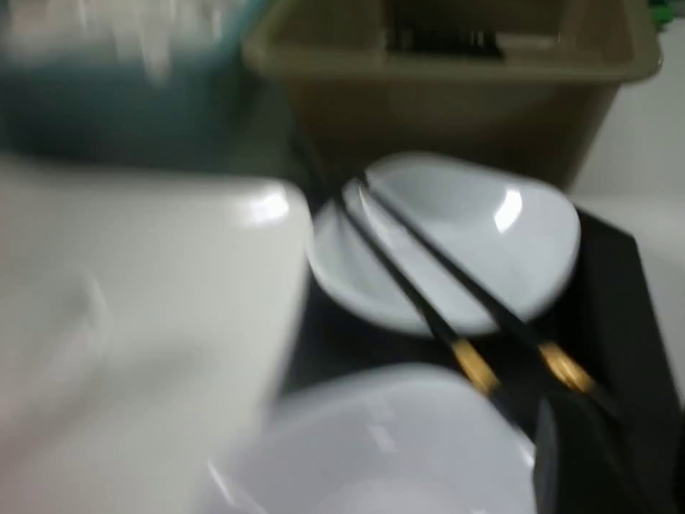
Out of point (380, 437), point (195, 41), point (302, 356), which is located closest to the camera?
point (380, 437)

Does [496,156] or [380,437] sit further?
[496,156]

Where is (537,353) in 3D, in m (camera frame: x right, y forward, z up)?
(0.078, 0.258, -0.039)

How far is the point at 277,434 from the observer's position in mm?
251

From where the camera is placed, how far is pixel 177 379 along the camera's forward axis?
30.1cm

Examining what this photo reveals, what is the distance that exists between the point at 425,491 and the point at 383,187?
0.578 feet

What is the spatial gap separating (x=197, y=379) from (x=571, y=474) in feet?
0.780

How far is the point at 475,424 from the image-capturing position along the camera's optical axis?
0.241 m

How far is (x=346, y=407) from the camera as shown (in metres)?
0.256

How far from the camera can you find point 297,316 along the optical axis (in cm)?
32.8

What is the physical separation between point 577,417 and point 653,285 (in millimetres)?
267

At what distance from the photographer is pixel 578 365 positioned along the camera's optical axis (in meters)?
0.269

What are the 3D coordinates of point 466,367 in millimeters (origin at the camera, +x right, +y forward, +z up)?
(48, 250, -43)

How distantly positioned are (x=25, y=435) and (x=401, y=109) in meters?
0.247

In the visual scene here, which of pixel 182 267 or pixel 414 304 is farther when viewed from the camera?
pixel 182 267

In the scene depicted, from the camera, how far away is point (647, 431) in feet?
0.738

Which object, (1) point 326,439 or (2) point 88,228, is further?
(2) point 88,228

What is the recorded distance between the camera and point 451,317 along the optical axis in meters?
0.278

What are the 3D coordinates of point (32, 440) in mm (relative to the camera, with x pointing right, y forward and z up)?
(-131, 290, -78)

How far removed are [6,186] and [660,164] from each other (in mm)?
417

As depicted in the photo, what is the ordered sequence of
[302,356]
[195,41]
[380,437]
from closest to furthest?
1. [380,437]
2. [302,356]
3. [195,41]

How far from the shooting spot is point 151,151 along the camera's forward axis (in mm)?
436

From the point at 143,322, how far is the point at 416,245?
0.140m
